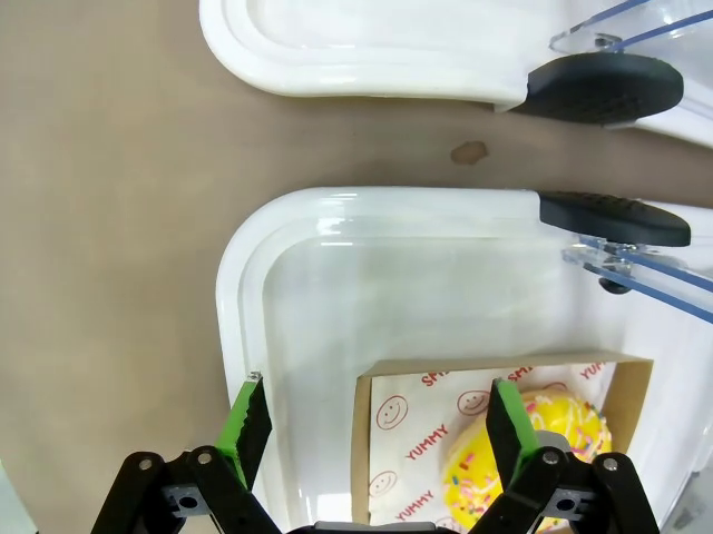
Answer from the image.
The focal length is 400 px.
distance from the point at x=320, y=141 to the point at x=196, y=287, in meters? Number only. 0.088
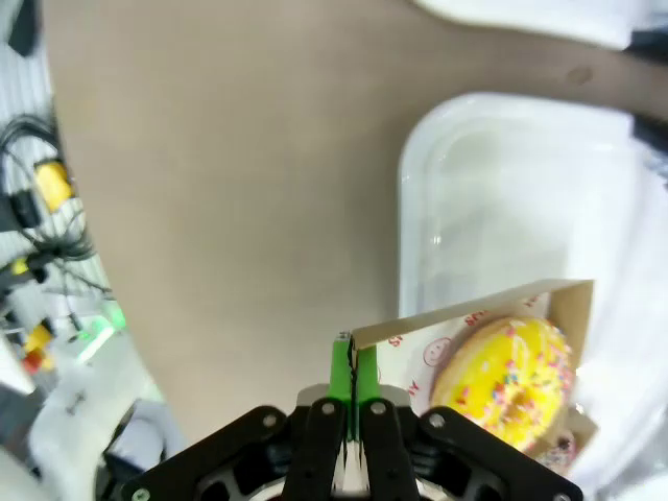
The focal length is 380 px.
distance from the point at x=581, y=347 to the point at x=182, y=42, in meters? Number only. 0.296
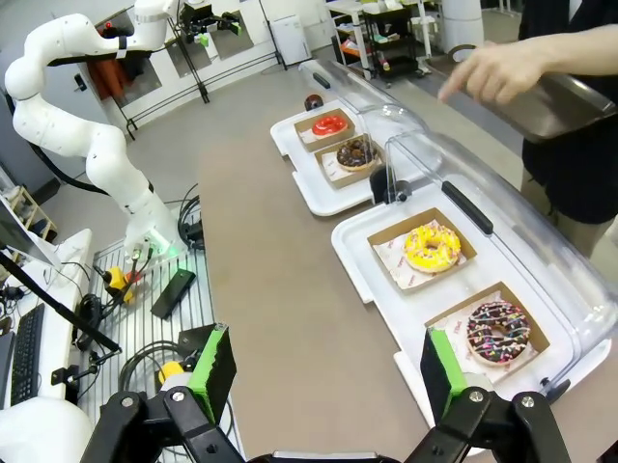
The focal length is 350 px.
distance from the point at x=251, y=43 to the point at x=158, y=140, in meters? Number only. 1.600
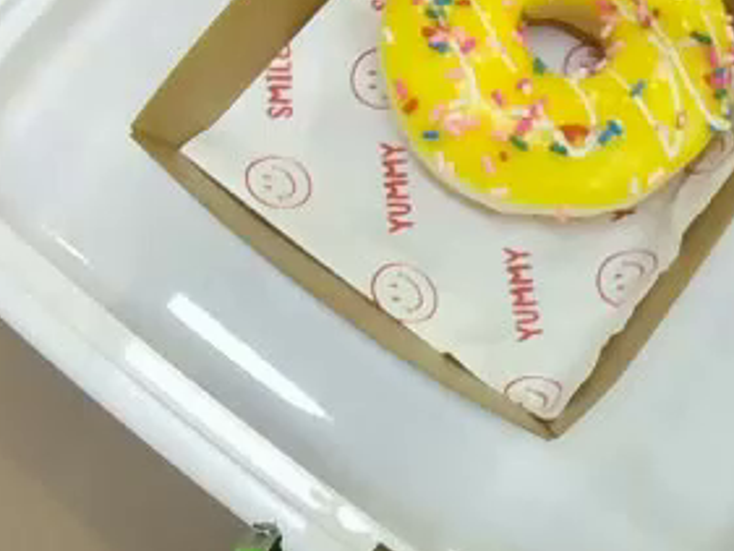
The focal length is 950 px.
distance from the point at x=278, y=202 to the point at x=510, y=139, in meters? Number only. 0.066
